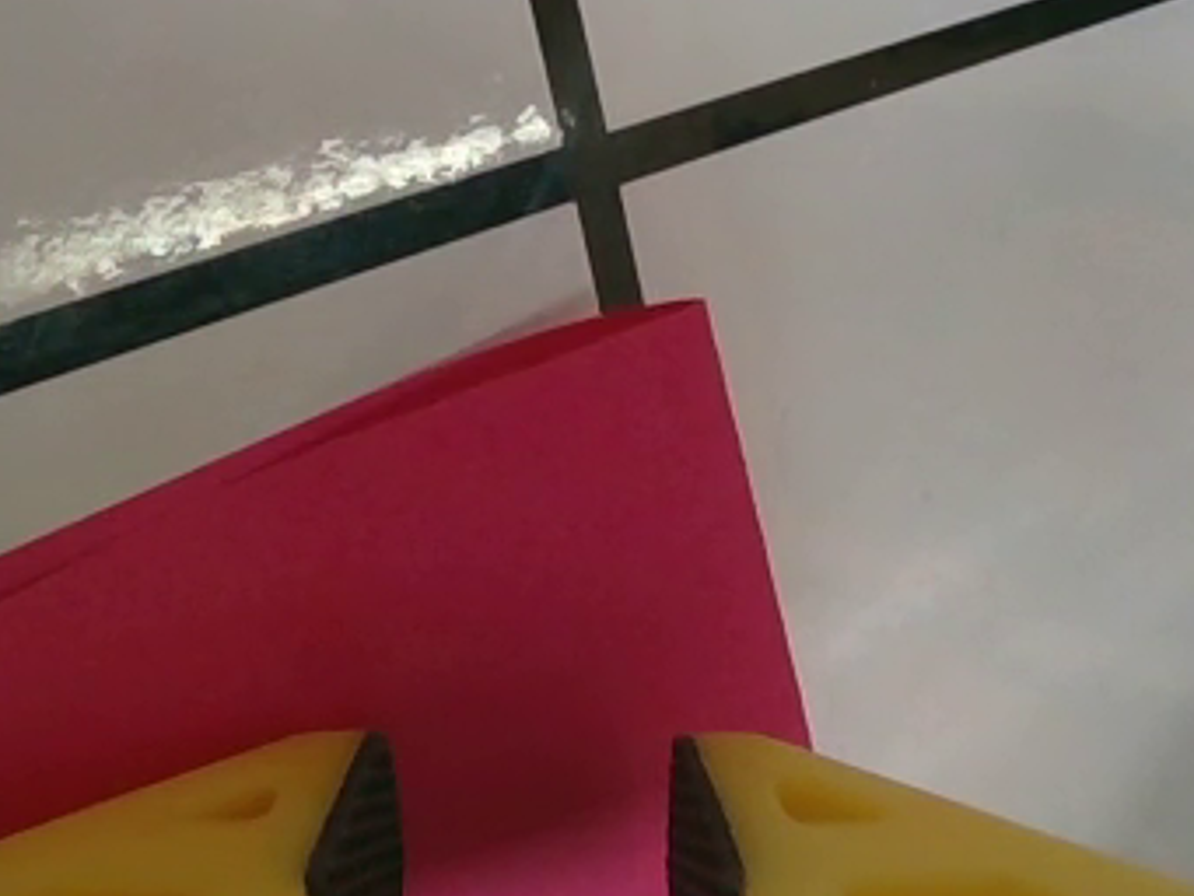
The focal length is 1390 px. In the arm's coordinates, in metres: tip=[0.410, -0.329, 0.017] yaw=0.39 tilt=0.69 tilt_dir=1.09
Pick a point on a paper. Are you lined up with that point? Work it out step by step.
Paper: at (446, 565)
Spot straight below the gripper: (487, 770)
Gap right in the picture ≈ -0.003 m
Gap up in the picture ≈ 0.015 m
Picture right, in the arm's axes = (cos(yaw), sin(yaw)) = (cos(0.39), sin(0.39)) = (0.925, 0.380)
Picture up, in the arm's axes = (-sin(yaw), cos(yaw)) = (-0.380, 0.925)
Move = gap right * picture right + gap up * picture up = -0.003 * (0.925, 0.380) + 0.015 * (-0.380, 0.925) = (-0.008, 0.013) m
New position = tip + move = (0.410, -0.329) + (-0.008, 0.013) = (0.402, -0.316) m
Length of the move = sqrt((-0.008)^2 + 0.013^2) = 0.015 m
Lined up (within 0.02 m)? 0.015 < 0.02, so yes
